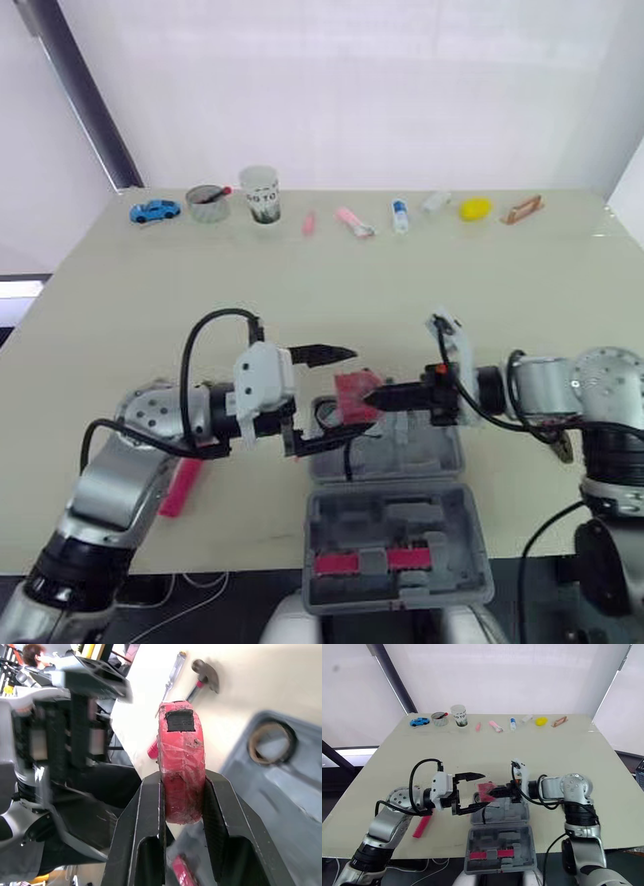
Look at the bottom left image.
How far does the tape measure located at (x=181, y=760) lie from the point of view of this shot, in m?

Somewhere near 0.077 meters.

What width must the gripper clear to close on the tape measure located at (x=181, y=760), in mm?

Something like 19 millimeters.

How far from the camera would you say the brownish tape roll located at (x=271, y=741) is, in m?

Estimated at 0.179 meters.

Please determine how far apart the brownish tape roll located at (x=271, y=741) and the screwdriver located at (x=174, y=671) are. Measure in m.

Roughly 0.253 meters in a straight line.

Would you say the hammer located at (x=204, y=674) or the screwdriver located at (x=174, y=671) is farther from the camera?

The farther one is the screwdriver.

